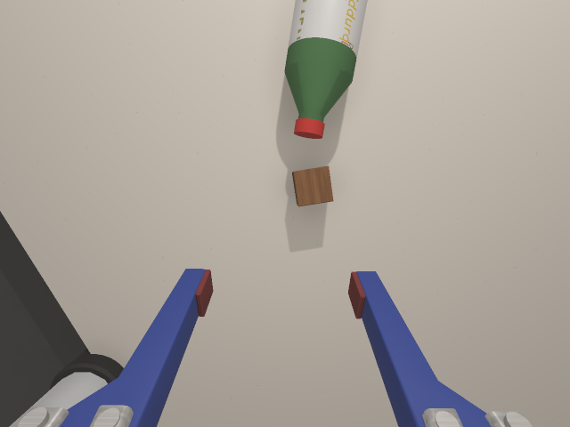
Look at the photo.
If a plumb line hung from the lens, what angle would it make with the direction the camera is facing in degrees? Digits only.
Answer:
7
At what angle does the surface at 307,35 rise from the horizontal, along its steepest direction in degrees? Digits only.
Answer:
30
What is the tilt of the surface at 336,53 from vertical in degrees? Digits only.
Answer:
72
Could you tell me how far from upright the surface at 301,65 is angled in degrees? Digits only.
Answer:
46
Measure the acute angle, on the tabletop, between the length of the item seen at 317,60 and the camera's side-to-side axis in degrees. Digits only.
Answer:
81
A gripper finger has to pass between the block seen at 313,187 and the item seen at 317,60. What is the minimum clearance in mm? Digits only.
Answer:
29
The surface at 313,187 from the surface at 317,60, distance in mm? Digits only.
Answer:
115
